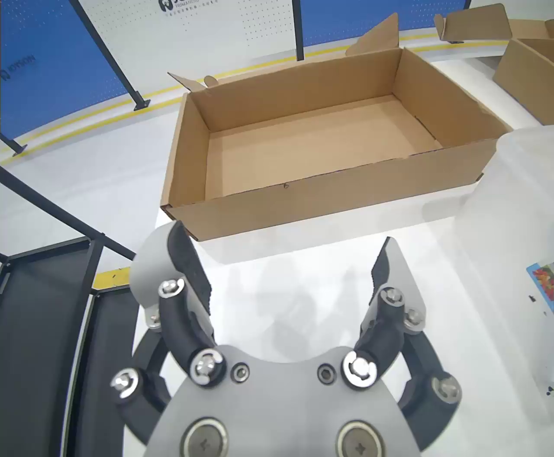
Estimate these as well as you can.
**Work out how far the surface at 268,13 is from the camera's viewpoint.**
about 1248 mm

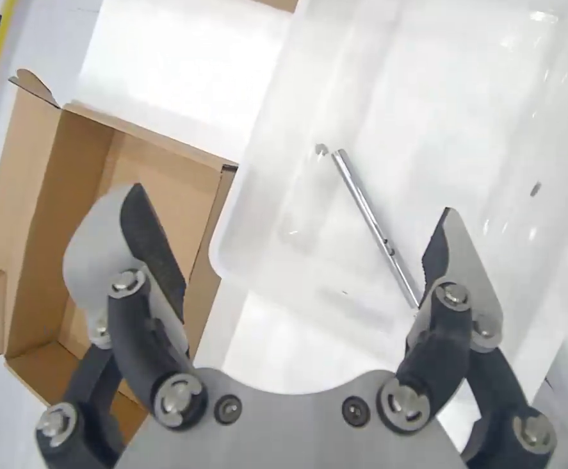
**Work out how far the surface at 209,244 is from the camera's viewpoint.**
about 290 mm

